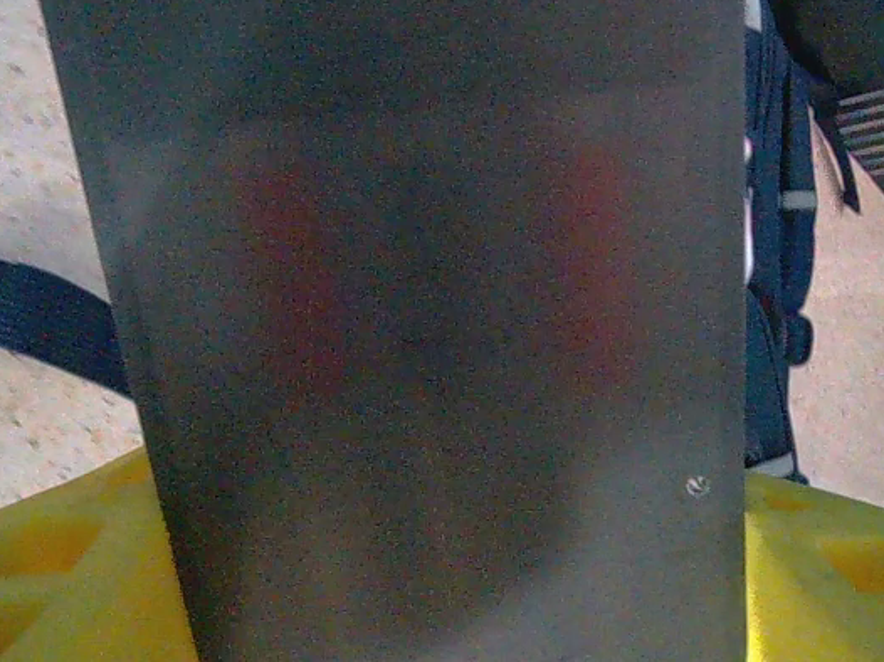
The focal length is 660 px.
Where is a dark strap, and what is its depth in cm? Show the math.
Location: (17, 308)
Edges: (30, 354), (56, 278)
Size in the image = √((56 - 30)² + (354 - 278)²) = 80 px
Real size ≈ 2.5 cm
Distance from the camera = focal length · real size / size in the image = 660 · 2.5 / 80 = 20.6 cm
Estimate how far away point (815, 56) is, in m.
0.50
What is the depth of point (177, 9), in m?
0.06
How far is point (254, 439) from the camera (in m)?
0.07
